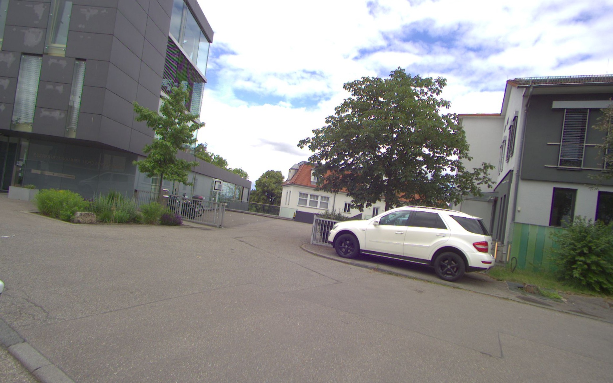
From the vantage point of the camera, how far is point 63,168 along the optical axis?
1660 centimetres

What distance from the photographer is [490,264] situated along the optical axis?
786 cm

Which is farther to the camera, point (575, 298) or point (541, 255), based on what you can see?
point (541, 255)

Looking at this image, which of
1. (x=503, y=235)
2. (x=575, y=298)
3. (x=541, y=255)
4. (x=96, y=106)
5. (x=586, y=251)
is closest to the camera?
(x=575, y=298)

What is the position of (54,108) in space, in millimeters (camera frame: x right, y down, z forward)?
(-10460, -3300, 13457)

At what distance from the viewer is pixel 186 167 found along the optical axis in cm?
1296

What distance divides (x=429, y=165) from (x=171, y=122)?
10.0m

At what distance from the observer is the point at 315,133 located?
47.7 feet

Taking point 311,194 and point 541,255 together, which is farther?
point 311,194

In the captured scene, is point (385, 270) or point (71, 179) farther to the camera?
point (71, 179)

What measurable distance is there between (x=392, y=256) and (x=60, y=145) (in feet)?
57.0

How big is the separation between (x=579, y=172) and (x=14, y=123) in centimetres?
2375

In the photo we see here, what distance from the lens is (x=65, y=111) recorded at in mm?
13402

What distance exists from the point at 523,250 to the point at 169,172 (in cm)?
1357

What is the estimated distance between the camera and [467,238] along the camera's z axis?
8172mm

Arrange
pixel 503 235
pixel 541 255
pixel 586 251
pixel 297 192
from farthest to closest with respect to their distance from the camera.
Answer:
pixel 297 192 > pixel 503 235 > pixel 541 255 > pixel 586 251

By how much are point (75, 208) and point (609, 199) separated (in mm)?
21256

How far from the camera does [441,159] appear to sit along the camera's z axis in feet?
37.3

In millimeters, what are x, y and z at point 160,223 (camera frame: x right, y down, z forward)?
(-5538, 1174, 12237)

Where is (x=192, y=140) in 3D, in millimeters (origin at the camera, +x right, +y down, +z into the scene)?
(-4862, -2094, 13826)

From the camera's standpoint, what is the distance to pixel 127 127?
1520 cm

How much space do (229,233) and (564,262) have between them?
11.4 meters

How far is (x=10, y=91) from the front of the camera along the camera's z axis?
13715mm
